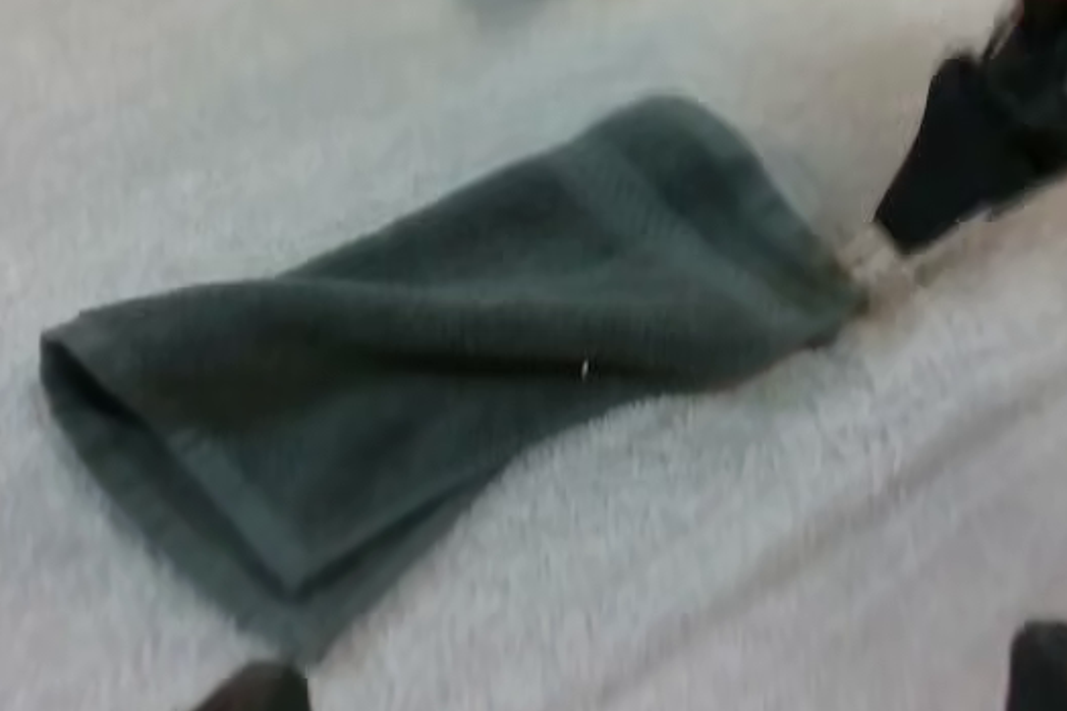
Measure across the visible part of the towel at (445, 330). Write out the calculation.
Actual span ≈ 28.0 cm
Endpoints: (135, 524), (743, 145)
Span in pixels = √((743 - 135)² + (524 - 145)²) = 716 px
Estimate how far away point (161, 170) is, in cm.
46.5
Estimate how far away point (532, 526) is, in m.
0.420
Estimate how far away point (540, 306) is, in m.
0.457
